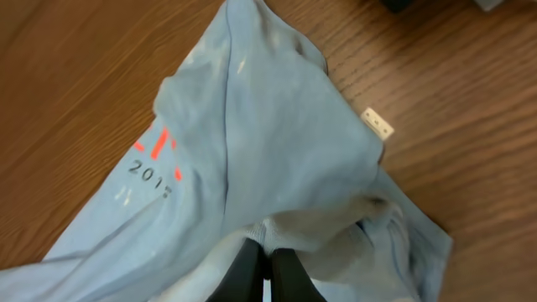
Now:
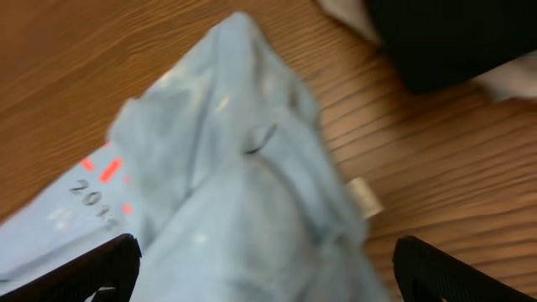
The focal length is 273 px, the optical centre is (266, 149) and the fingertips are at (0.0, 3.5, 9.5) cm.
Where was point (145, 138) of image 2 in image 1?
[182, 106]
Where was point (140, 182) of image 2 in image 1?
[184, 143]
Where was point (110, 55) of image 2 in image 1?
[140, 52]
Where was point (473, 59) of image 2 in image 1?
out of view
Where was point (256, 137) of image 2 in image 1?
[273, 86]
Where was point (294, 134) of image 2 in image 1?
[305, 75]
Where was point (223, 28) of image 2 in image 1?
[231, 2]
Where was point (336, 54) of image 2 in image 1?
[332, 6]
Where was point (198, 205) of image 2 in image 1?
[237, 149]
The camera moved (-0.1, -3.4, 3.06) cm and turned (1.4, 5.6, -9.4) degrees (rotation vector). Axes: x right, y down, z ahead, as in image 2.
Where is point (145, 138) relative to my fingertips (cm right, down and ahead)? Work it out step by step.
Same point in image 1: (182, 106)
Lens distortion: small
Corrected for the turn = (182, 106) rotated by (-1.4, -5.6, 9.4) degrees = (160, 96)
Parallax in y = 96 − 138 = -42 px
Pixels from centre = 96 − 149 = -53 px
Depth = (focal length × move down − pixels from centre × move ahead) ÷ parallax = (273 × (-3.4) − (-53) × 3.06) ÷ (-42) = (-928.2 − (-162.18)) ÷ (-42) = -766.02 ÷ (-42) = 18.2 cm
Right of the camera = (x − centre x) × depth ÷ focal length = (145 − 266) × 18.2 ÷ 273 = -8.1 cm
Down from the camera = (y − centre y) × depth ÷ focal length = (138 − 149) × 18.2 ÷ 273 = -0.7 cm
Offset = (right, down, depth) − fingertips = (-8.1, -0.7, 18.2) − (0.0, 3.5, 9.5) = (-8.1, -4.2, 8.7) cm
Would the fingertips close on that exact spot? no
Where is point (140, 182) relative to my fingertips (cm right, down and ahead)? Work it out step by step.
Same point in image 1: (184, 143)
Lens distortion: small
Corrected for the turn = (184, 143) rotated by (-1.4, -5.6, 9.4) degrees = (156, 134)
Parallax in y = 134 − 182 = -48 px
Pixels from centre = 134 − 149 = -15 px
Depth = (focal length × move down − pixels from centre × move ahead) ÷ parallax = (273 × (-3.4) − (-15) × 3.06) ÷ (-48) = (-928.2 − (-45.9)) ÷ (-48) = -882.3 ÷ (-48) = 18.4 cm
Right of the camera = (x − centre x) × depth ÷ focal length = (140 − 266) × 18.4 ÷ 273 = -8.5 cm
Down from the camera = (y − centre y) × depth ÷ focal length = (182 − 149) × 18.4 ÷ 273 = 2.2 cm
Offset = (right, down, depth) − fingertips = (-8.5, 2.2, 18.4) − (0.0, 3.5, 9.5) = (-8.5, -1.3, 8.9) cm
Would the fingertips close on that exact spot? no
